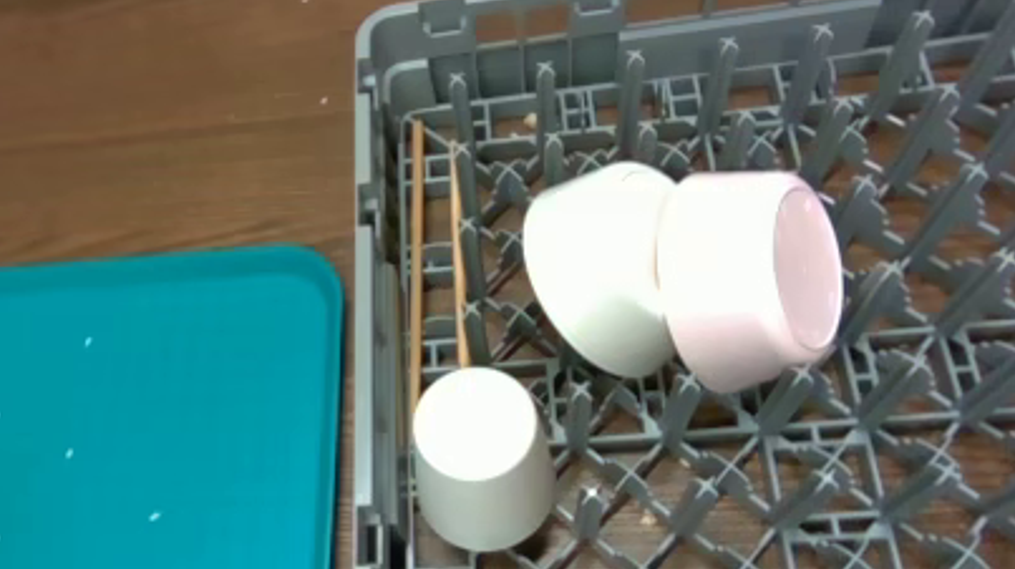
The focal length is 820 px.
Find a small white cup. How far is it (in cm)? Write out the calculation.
Location: (482, 464)
Opposite edges: (417, 462), (548, 455)
Size in the image = √((548 - 417)² + (462 - 455)²) = 131 px
True size ≈ 6.2 cm
Distance from the camera = focal length × true size / size in the image = 820 × 6.2 / 131 = 38.8 cm
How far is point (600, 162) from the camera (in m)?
0.538
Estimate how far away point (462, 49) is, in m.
0.537
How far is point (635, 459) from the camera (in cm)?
47.3
